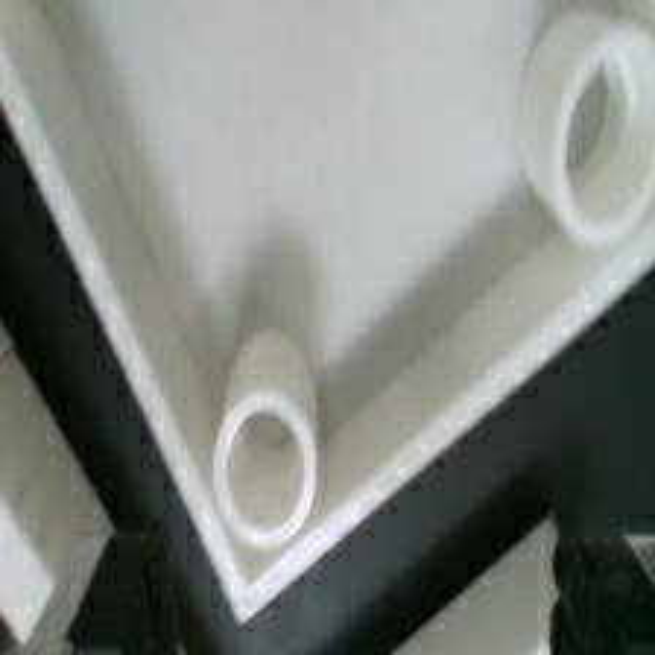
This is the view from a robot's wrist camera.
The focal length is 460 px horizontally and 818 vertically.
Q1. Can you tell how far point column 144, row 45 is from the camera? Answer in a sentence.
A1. From where the picture was taken, point column 144, row 45 is about 0.14 meters away.

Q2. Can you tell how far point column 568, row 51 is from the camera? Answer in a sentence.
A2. From where the picture was taken, point column 568, row 51 is about 0.14 meters away.

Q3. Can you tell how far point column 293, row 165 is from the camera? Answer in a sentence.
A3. From where the picture was taken, point column 293, row 165 is about 0.15 meters away.

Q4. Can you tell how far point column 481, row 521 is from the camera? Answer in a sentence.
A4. From where the picture was taken, point column 481, row 521 is about 0.19 meters away.

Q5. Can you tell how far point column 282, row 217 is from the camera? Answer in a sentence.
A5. From where the picture was taken, point column 282, row 217 is about 0.16 meters away.

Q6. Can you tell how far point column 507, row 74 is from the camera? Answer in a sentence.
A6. From where the picture was taken, point column 507, row 74 is about 0.15 meters away.

